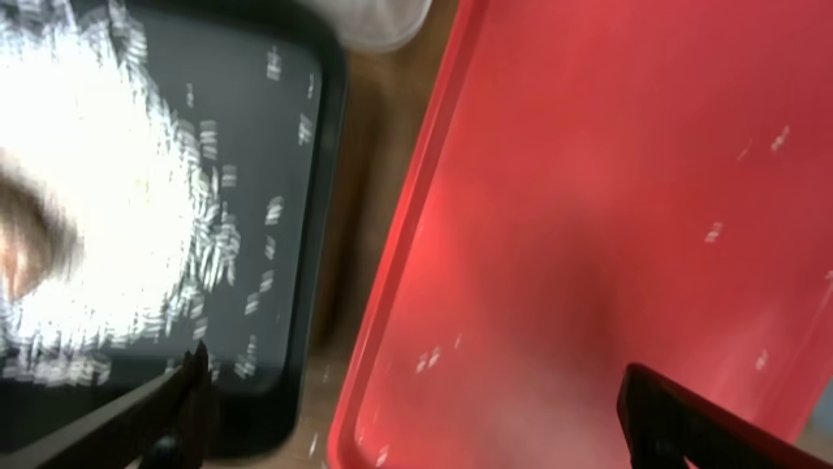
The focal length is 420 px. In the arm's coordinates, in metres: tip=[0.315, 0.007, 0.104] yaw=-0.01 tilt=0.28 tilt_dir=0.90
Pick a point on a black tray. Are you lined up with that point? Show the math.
Black tray: pixel (212, 37)
Going straight down, the gripper lands at: (373, 249)
Gap right in the picture ≈ -0.064 m
Gap up in the picture ≈ 0.092 m
Picture right, in the arm's axes = (cos(yaw), sin(yaw)) = (cos(-0.01), sin(-0.01)) = (1.000, -0.010)
Picture up, in the arm's axes = (-sin(yaw), cos(yaw)) = (0.010, 1.000)
Move = gap right × picture right + gap up × picture up = -0.064 × (1.000, -0.010) + 0.092 × (0.010, 1.000) = (-0.063, 0.093) m
Target = tip + move = (0.315, 0.007) + (-0.063, 0.093) = (0.252, 0.100) m
Distance to move = √((-0.063)² + 0.093²) = 0.112 m
Lined up (within 0.02 m)? 0.112 ≥ 0.02, so no
